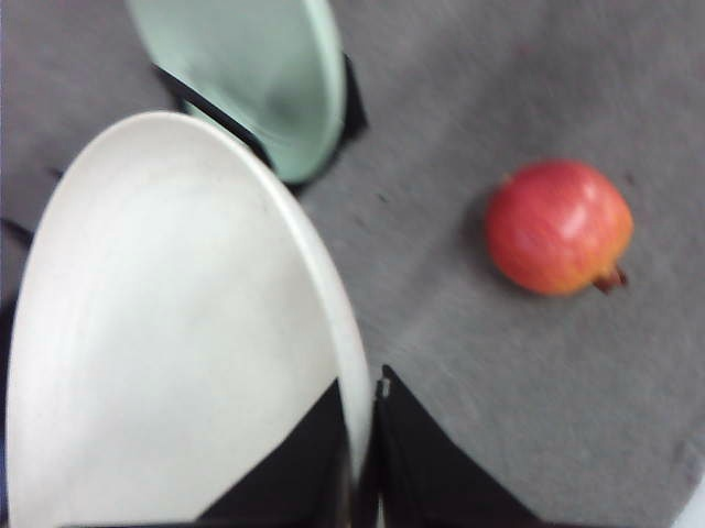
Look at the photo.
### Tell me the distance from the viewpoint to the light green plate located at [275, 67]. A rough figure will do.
0.32 m

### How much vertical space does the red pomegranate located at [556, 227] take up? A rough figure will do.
0.07 m

